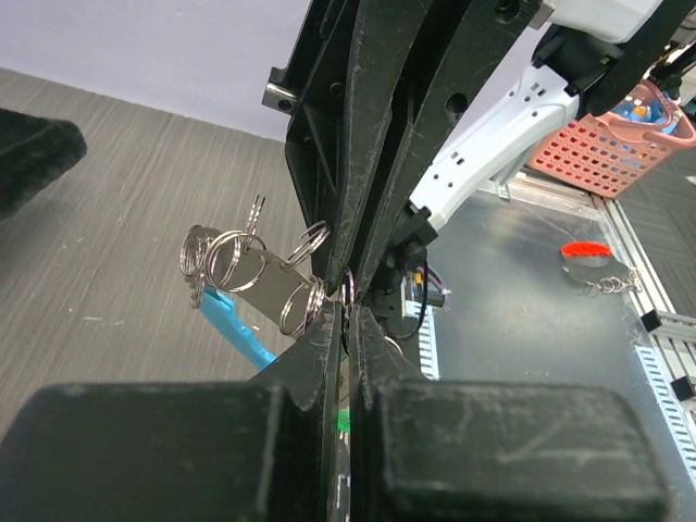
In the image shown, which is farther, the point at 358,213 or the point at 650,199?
the point at 650,199

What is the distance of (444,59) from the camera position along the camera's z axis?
0.140 m

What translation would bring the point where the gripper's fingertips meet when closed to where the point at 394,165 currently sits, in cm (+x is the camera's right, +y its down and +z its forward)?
(1.8, -5.1, 0.1)

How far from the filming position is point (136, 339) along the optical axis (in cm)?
44.9

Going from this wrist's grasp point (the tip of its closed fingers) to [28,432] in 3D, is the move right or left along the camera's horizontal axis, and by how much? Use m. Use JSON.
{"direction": "left", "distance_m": 0.022}

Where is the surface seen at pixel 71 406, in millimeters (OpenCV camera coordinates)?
(-22, 11, 33)

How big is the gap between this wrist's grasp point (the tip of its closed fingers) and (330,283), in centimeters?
1.2

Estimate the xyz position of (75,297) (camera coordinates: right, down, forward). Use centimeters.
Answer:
(-29.6, 3.8, 45.9)

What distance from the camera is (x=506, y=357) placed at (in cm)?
56.9

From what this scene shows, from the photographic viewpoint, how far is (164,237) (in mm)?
538

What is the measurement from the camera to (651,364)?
2.102 ft

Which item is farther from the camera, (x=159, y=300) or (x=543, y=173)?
(x=543, y=173)

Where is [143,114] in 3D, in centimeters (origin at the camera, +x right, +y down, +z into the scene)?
(-32.3, -23.3, 66.6)

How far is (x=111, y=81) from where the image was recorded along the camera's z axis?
2.253 feet

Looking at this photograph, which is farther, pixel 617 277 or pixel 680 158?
pixel 680 158

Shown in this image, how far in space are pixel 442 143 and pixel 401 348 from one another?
1.339 feet

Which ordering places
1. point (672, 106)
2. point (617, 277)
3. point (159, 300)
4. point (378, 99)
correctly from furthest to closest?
1. point (672, 106)
2. point (617, 277)
3. point (159, 300)
4. point (378, 99)

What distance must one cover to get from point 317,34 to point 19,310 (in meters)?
0.442

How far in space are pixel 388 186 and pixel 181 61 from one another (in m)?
0.656

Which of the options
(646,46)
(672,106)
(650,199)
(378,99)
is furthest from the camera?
(650,199)

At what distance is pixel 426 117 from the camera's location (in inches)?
5.83

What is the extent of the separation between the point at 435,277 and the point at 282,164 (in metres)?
0.300

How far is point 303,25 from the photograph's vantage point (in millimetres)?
168

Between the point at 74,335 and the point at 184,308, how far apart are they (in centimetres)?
11.0

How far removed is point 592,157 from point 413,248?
0.567 m

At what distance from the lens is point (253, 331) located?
49.3cm

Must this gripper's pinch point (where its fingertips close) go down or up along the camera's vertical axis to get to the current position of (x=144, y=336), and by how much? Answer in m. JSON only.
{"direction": "down", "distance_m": 0.062}
